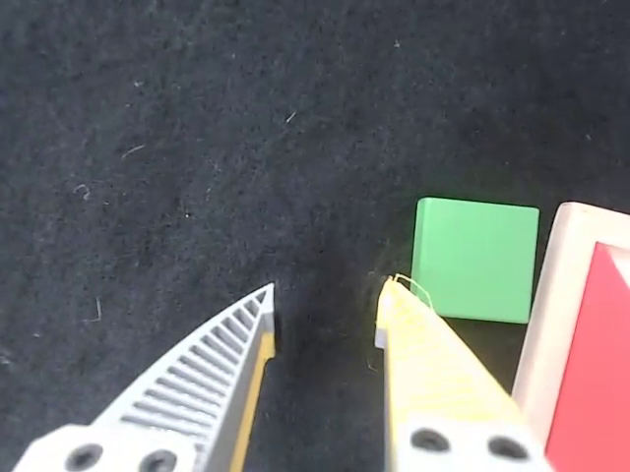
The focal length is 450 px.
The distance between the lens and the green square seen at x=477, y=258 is 5 inches.
